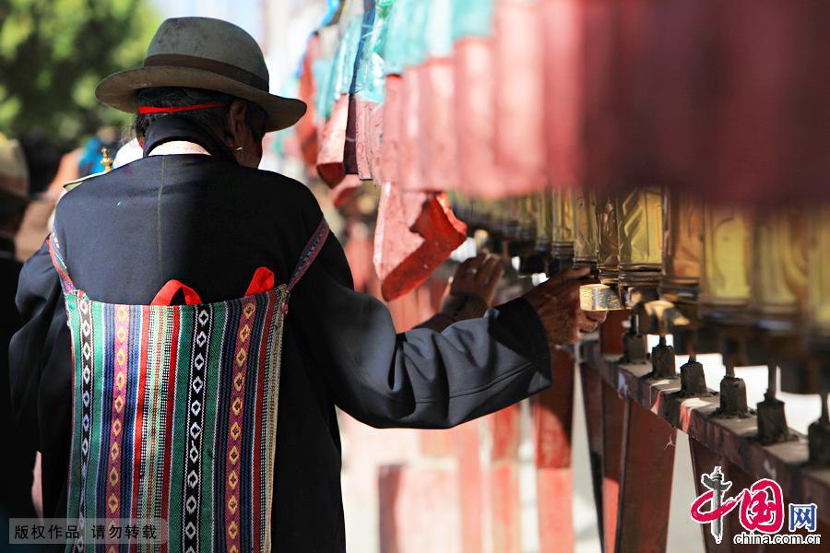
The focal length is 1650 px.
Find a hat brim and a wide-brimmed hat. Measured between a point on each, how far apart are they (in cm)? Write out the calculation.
Hat brim: at (195, 78), depth ≈ 287.3 cm
Wide-brimmed hat: at (202, 69), depth ≈ 294.5 cm
Offset in the image plane ≈ 2.5 cm
Depth offset = 294.5 − 287.3 = 7.2 cm
Total distance = √(offset in the image plane² + depth offset²) = √(2.5² + 7.2²) = 7.6 cm
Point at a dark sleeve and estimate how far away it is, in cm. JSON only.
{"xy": [415, 355], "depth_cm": 283.1}
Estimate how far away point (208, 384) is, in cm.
277.2
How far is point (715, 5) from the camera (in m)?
1.77
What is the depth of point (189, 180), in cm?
283.4
